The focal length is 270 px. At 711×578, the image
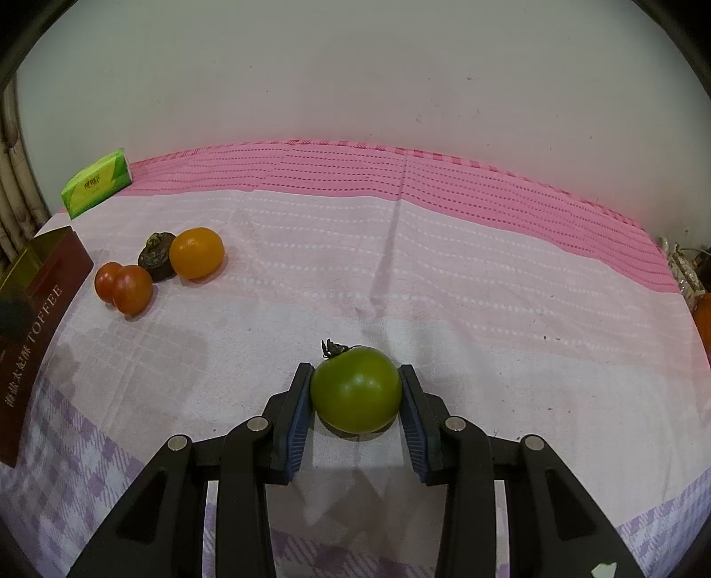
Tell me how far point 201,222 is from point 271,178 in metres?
0.091

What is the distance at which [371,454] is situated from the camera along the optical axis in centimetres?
10.3

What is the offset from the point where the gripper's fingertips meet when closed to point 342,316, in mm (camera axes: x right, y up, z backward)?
(-7, 29, -19)

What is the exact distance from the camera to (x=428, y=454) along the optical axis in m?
0.068

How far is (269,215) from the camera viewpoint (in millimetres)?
212

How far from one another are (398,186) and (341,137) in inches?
5.95

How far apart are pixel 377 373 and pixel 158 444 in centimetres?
11.3

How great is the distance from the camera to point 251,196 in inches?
9.30

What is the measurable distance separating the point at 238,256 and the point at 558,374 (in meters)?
0.222

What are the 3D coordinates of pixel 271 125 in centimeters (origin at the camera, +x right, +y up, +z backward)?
(-11.9, 25.6, -32.4)

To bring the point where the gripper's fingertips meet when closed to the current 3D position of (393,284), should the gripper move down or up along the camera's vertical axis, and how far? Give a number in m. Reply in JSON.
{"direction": "up", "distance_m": 0.047}

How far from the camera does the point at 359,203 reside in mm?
224

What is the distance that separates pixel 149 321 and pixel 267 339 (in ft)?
0.285

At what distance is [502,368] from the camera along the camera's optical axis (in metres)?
0.129

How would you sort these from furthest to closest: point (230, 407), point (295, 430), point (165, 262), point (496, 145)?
1. point (496, 145)
2. point (165, 262)
3. point (230, 407)
4. point (295, 430)

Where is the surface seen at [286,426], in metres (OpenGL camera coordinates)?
(-0.021, -0.039, -0.078)

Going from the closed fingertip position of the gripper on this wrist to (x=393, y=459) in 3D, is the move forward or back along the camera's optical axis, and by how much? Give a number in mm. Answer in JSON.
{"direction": "back", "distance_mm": 28}

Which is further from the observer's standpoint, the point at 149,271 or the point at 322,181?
the point at 322,181

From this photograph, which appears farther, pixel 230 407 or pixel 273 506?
pixel 230 407

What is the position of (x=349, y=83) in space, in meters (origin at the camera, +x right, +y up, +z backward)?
(-0.005, 0.279, -0.267)

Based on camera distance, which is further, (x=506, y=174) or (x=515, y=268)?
(x=506, y=174)

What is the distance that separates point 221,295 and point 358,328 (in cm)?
8.8

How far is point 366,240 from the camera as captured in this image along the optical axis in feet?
0.628

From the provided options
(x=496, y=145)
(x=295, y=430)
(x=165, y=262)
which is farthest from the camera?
(x=496, y=145)

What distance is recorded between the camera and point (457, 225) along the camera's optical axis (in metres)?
0.211

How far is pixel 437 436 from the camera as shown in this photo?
0.239 feet

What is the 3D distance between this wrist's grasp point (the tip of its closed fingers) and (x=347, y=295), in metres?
0.050
